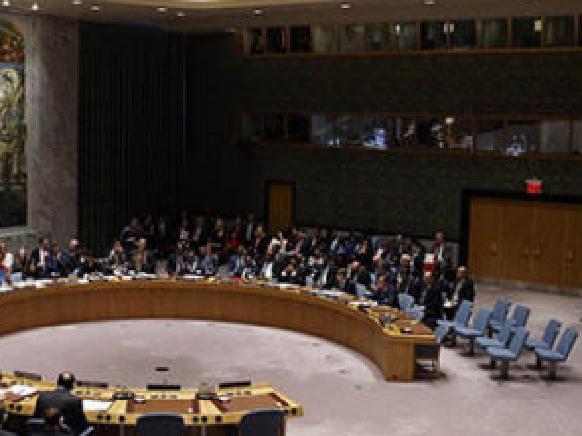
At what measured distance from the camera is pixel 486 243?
20.6 meters

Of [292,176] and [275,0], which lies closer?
[275,0]

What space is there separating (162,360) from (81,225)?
337 inches

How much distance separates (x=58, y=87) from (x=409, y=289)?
968 centimetres

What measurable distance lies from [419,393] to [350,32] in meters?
11.7

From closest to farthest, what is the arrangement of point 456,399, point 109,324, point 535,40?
point 456,399 < point 109,324 < point 535,40

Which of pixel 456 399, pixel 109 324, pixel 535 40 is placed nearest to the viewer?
pixel 456 399

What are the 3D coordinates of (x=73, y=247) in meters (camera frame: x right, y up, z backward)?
(-4.20, -0.57, -17.41)

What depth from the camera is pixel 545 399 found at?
1220 centimetres

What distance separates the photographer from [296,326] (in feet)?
51.1

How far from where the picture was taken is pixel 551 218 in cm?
1977

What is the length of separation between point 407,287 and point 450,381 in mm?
3519

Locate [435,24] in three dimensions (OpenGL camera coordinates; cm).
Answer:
(326, 438, -2062)

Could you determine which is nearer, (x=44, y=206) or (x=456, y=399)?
(x=456, y=399)

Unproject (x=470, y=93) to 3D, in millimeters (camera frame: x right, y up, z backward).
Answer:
(4005, 2776, -20359)

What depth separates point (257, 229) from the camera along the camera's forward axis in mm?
21110

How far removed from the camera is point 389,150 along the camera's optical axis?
70.4 feet

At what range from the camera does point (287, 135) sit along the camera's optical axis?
75.5 feet

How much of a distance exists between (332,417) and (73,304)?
6435mm

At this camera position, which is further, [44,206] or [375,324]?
[44,206]

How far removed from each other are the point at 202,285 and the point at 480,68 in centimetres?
832

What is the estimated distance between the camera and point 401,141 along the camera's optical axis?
21.4 meters

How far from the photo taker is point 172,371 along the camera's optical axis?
13125 millimetres
